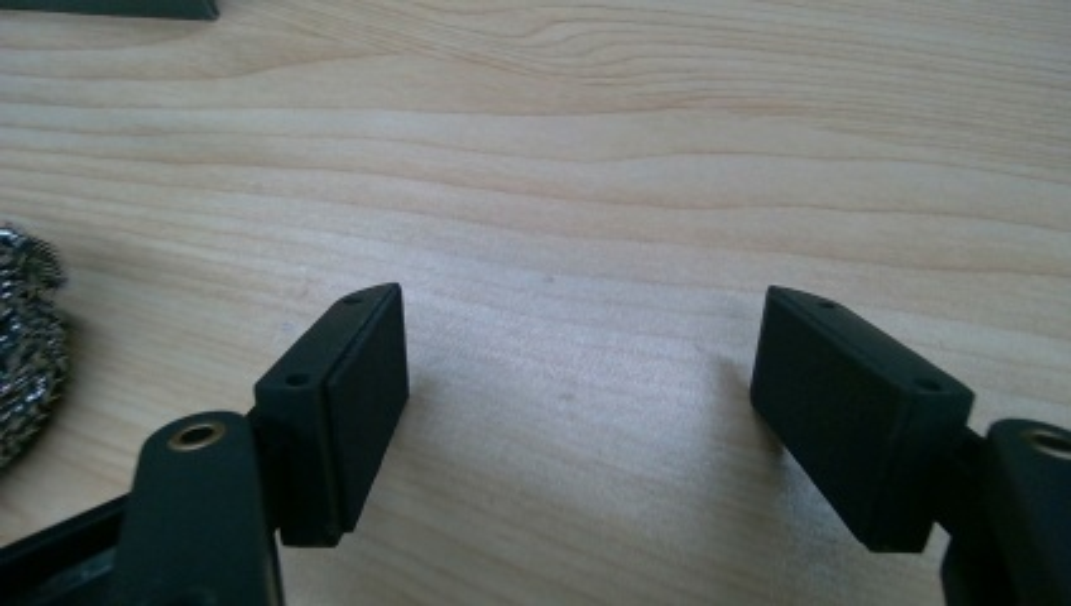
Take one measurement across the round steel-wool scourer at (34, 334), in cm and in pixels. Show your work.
Real span ≈ 3.6 cm
Edges: (34, 238), (34, 435)
Span in the image = 435 − 238 = 197 px
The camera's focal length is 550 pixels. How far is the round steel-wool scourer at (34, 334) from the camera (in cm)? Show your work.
Depth = focal length × real span ÷ span in the image = 550 × 3.6 ÷ 197 = 10.1 cm
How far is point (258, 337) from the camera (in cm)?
11.3
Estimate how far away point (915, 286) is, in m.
0.119
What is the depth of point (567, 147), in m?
0.138
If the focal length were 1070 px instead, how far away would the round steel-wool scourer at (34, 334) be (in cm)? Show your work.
Depth = focal length × real span ÷ span in the image = 1070 × 3.6 ÷ 197 = 19.6 cm
